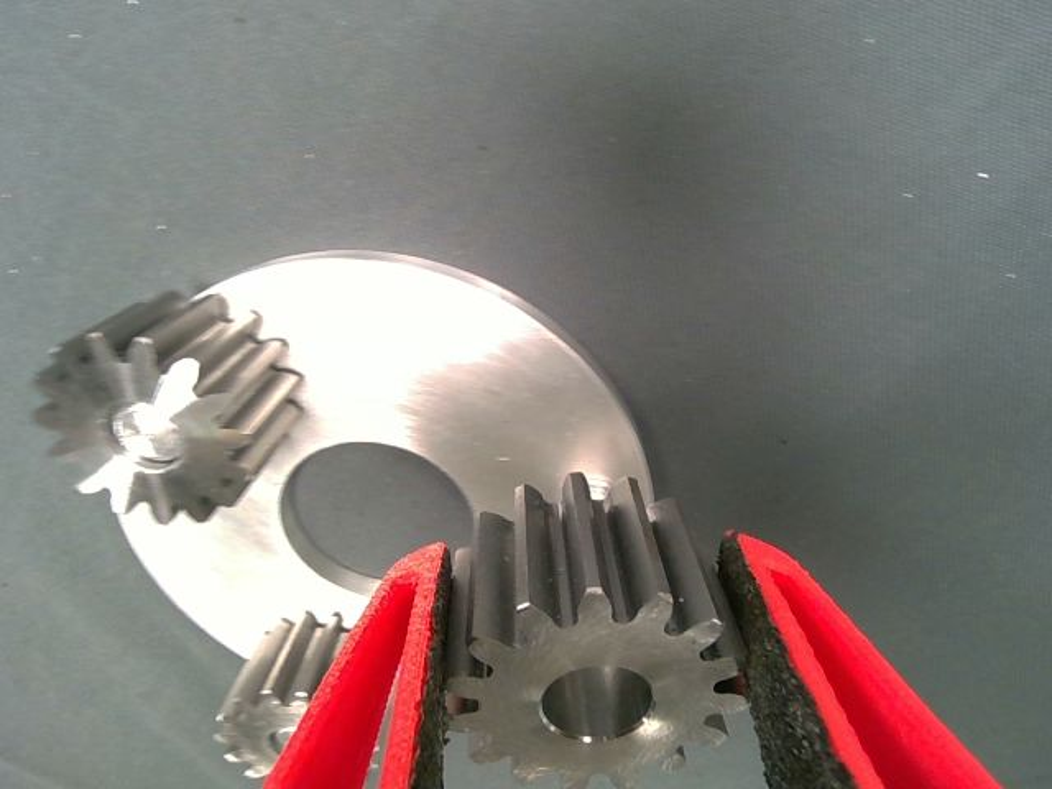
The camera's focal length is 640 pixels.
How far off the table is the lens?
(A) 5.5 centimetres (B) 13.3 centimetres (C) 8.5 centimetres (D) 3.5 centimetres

B

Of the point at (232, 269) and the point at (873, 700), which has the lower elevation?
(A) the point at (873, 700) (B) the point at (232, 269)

B

